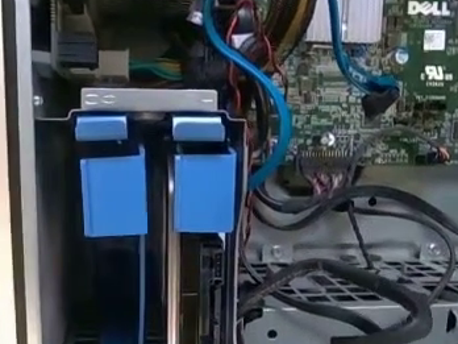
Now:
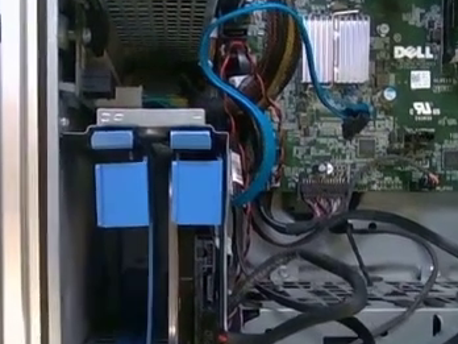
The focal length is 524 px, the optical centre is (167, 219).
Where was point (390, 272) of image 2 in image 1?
[388, 249]
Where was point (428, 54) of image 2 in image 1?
[444, 11]
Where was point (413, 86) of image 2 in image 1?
[427, 47]
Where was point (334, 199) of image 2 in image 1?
[336, 174]
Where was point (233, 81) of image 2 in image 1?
[234, 42]
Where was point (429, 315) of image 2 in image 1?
[444, 311]
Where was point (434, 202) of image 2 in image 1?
[438, 175]
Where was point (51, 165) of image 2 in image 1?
[25, 163]
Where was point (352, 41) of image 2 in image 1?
out of view
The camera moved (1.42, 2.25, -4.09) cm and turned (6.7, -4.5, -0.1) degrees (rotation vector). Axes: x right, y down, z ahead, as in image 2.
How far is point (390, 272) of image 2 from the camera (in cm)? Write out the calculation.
Match in image 1: (388, 249)
Lens distortion: small
Corrected for the turn = (388, 249) rotated by (-6.7, 4.5, 0.1) degrees = (442, 314)
Shift in x = 442 - 390 = 52 px
Pixels from centre = 442 - 167 = 275 px
Depth = (focal length · move right - pixels from centre · move ahead) / shift = (524 · 1.42 - 275 · (-4.09)) / 52 = (744.08 - (-1124.75)) / 52 = 1868.83 / 52 = 35.9 cm
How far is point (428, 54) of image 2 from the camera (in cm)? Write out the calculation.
Match in image 1: (444, 11)
Lens distortion: small
Corrected for the turn = (444, 11) rotated by (-6.7, 4.5, 0.1) degrees = (487, 72)
Shift in x = 487 - 428 = 59 px
Pixels from centre = 487 - 167 = 320 px
Depth = (focal length · move right - pixels from centre · move ahead) / shift = (524 · 1.42 - 320 · (-4.09)) / 59 = (744.08 - (-1308.8)) / 59 = 2052.88 / 59 = 34.8 cm
